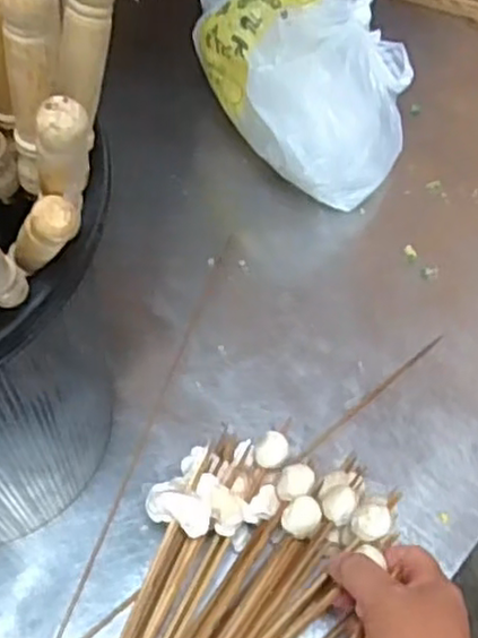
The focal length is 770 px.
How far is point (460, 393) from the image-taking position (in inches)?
24.35

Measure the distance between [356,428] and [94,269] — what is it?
0.258 metres

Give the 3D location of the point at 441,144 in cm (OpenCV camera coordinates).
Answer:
(20.2, -17.3, 77.6)

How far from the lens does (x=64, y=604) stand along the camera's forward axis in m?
0.515

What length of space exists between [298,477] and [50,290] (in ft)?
0.806

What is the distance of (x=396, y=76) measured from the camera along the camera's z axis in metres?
0.724

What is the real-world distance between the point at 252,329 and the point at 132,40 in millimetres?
387

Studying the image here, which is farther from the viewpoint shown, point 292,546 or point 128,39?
point 128,39

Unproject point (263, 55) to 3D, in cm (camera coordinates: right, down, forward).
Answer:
(2.0, -21.4, 64.2)

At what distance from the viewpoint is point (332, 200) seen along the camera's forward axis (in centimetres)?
70.0

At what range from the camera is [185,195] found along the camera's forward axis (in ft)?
2.383

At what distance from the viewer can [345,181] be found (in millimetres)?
684

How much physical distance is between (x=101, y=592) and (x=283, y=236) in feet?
1.128

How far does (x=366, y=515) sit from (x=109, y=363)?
247 mm

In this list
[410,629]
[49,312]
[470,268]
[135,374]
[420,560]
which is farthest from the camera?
[470,268]

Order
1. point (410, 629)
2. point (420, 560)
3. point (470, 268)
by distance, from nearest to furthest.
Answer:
point (410, 629) → point (420, 560) → point (470, 268)

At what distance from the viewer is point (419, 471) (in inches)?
22.90

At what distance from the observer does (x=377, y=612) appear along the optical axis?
1.304 feet

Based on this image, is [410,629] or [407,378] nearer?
[410,629]

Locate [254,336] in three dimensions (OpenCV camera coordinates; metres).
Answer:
(0.013, 0.015, 0.643)

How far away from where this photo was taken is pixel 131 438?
58.3 centimetres

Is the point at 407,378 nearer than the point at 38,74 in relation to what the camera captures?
No

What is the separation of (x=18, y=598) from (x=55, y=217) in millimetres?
342
